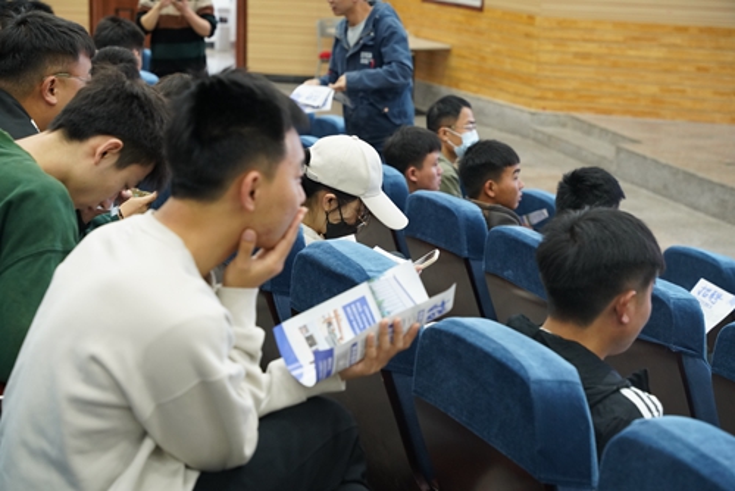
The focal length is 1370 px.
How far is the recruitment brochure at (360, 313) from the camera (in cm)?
210.0
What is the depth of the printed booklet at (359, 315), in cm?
210.0
